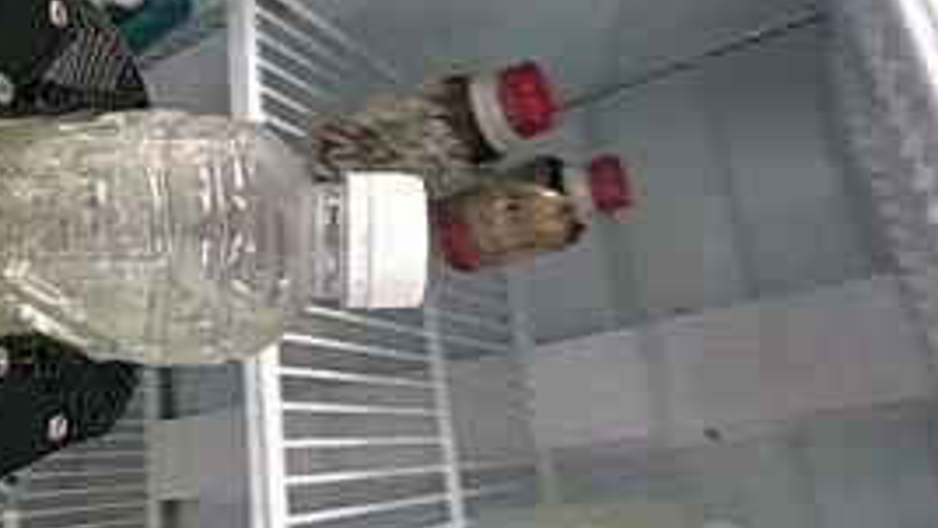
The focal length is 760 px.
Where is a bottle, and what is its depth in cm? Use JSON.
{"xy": [138, 232], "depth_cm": 14.3}
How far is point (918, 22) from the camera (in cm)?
23.5
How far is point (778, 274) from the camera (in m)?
0.56
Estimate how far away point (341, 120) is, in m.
0.41
